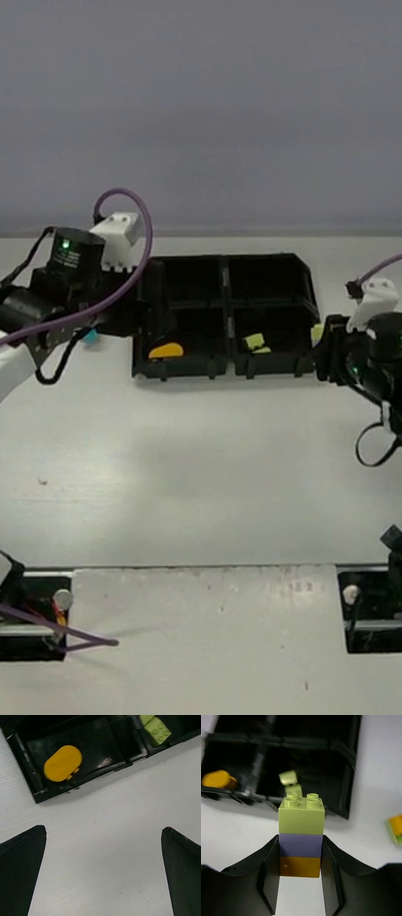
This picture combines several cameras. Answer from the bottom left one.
The depth of the spot at x=41, y=891 is 378 mm.
Compared with the spot at x=11, y=801, the spot at x=172, y=770 is farther from the lens by 63 mm.
The range from the camera to the spot at x=157, y=874 is 426 mm.
Judging by eye, the spot at x=82, y=911 is 396 mm from the camera.
From the viewpoint of this photo, the spot at x=45, y=861 is 377 mm away.
Along the camera's viewing axis, the spot at x=78, y=891 is 392 mm out.
